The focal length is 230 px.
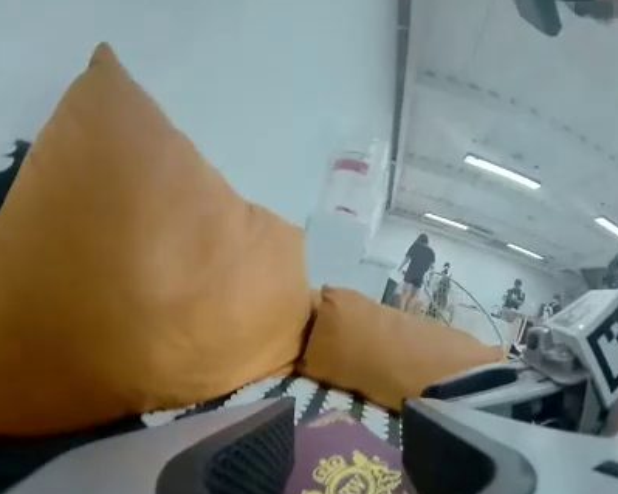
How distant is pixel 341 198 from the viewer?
1128 millimetres

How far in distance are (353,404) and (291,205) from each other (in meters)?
0.741

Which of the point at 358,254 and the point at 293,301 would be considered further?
the point at 358,254

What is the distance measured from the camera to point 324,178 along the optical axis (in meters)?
1.165

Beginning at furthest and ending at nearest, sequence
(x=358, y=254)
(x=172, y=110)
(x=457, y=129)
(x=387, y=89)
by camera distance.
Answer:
(x=457, y=129), (x=387, y=89), (x=358, y=254), (x=172, y=110)

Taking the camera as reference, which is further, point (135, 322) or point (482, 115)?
point (482, 115)

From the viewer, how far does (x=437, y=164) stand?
3.592m

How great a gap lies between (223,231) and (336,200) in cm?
88.6

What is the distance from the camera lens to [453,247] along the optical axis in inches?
184.95

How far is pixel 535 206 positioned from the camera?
3.084 meters

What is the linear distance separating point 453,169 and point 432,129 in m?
1.045

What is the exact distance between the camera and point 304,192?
996mm

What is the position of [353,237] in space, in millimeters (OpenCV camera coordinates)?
(199, -44, 1039)

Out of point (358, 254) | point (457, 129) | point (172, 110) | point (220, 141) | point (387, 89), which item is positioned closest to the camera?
point (172, 110)

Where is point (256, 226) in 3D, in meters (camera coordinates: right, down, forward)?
(-0.087, -0.034, 0.392)

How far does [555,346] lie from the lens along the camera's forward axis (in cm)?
13.9

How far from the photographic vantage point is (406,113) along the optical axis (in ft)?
8.507

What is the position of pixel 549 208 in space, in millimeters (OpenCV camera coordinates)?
(4159, -895, 2914)

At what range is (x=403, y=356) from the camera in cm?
32.3

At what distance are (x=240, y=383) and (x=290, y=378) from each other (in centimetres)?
10.3

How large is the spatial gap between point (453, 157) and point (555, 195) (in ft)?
6.069

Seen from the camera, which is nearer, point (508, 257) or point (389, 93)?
point (389, 93)

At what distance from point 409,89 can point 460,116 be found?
76.5 cm
